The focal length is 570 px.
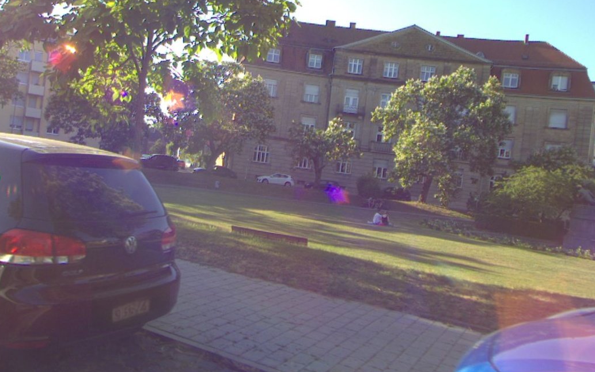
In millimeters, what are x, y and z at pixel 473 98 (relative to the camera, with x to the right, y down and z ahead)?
(15987, -7835, 54324)

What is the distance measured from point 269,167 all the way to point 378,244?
4897 centimetres

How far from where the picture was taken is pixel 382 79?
72133 millimetres

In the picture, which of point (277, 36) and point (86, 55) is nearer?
point (86, 55)

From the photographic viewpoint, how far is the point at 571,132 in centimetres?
6943

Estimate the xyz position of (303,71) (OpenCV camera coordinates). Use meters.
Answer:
(0.64, -13.84, 71.40)

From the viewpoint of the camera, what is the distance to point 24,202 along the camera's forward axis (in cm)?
317

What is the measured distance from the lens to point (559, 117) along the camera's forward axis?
69941mm

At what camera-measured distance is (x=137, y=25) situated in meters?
7.97

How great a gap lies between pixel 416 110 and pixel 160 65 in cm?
5088

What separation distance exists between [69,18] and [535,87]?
69.8 m

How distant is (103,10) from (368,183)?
152ft

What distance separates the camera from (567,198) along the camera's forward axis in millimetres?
40800

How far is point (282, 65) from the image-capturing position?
7130 centimetres

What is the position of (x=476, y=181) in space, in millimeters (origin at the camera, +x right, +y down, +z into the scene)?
(17456, -501, 59018)

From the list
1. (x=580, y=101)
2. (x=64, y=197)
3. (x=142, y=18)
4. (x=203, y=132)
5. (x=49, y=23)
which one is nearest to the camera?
(x=64, y=197)

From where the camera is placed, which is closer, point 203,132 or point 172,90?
point 172,90

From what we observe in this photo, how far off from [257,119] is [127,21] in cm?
4143

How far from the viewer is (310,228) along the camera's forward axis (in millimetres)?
25941

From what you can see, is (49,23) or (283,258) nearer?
(283,258)

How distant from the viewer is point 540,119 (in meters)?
70.3

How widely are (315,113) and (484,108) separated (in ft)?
80.9

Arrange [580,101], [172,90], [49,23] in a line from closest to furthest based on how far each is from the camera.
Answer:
[49,23]
[172,90]
[580,101]
